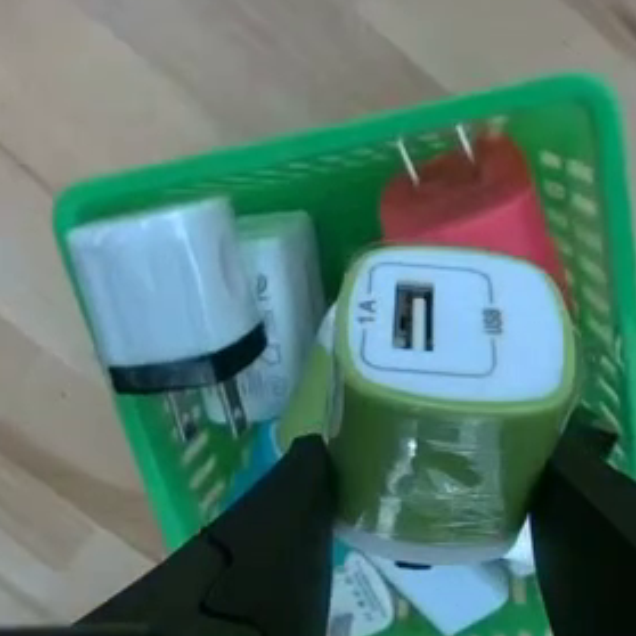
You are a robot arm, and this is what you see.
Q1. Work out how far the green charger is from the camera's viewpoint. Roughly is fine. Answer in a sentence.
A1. The scene depth at the green charger is 8 centimeters.

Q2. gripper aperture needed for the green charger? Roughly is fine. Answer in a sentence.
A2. Side to side, the width of the green charger is about 3 centimeters.

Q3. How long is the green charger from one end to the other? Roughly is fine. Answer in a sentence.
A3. Along its longest axis, the green charger measures 4 centimeters.

